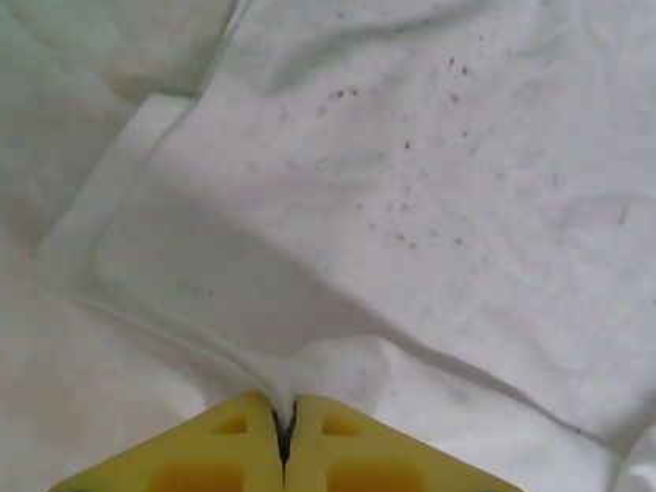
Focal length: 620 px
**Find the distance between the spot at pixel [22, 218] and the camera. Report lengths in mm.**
approx. 199 mm

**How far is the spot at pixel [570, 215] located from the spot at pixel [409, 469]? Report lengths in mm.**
approx. 236 mm

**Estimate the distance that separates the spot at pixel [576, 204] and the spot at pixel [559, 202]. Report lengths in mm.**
approx. 10 mm

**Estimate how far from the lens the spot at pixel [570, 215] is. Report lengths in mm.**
approx. 285 mm

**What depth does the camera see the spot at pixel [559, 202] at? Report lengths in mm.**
approx. 284 mm

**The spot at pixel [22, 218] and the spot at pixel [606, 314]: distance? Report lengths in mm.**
approx. 241 mm

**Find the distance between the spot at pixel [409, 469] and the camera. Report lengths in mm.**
approx. 74 mm

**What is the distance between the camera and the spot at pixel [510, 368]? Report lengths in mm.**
approx. 259 mm

